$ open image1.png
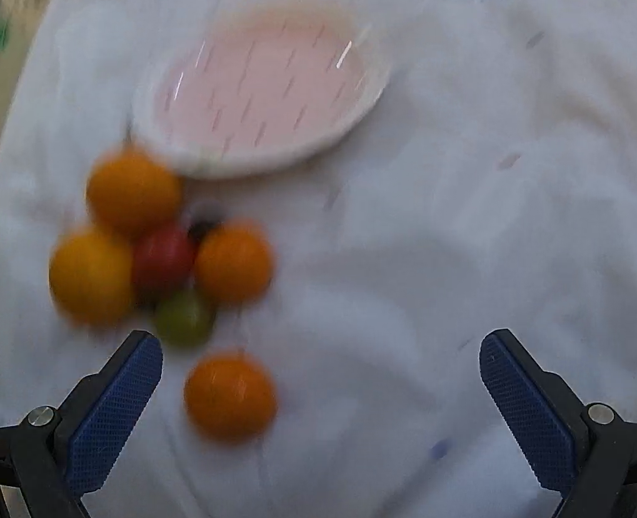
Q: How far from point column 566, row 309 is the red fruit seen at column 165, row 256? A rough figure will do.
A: 21 centimetres
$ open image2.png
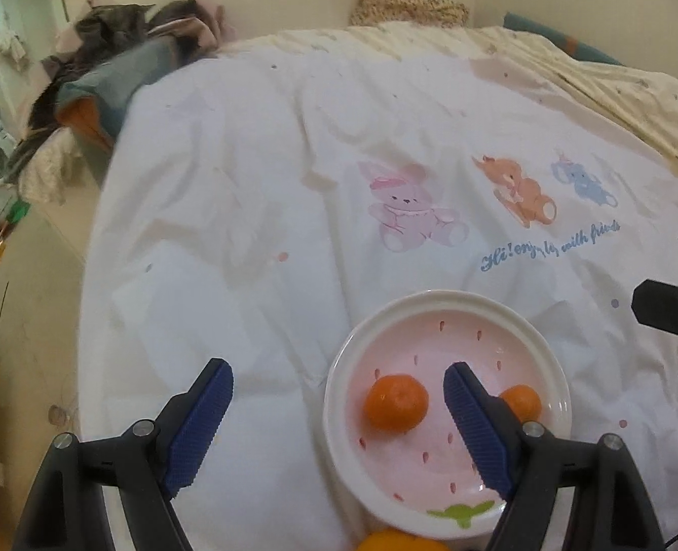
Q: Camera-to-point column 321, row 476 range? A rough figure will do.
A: 18 centimetres
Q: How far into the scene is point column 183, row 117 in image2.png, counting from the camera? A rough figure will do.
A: 38 centimetres
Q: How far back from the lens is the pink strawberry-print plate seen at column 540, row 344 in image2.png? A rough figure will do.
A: 22 centimetres
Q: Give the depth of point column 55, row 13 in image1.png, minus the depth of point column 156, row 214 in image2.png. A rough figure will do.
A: 5 centimetres
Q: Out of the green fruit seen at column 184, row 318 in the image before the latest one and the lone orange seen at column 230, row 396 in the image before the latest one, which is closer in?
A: The lone orange
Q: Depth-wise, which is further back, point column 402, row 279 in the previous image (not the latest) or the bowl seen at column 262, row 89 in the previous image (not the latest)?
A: The bowl seen at column 262, row 89 in the previous image (not the latest)
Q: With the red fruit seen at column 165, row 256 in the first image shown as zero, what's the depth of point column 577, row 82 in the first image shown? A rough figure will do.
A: 4 centimetres
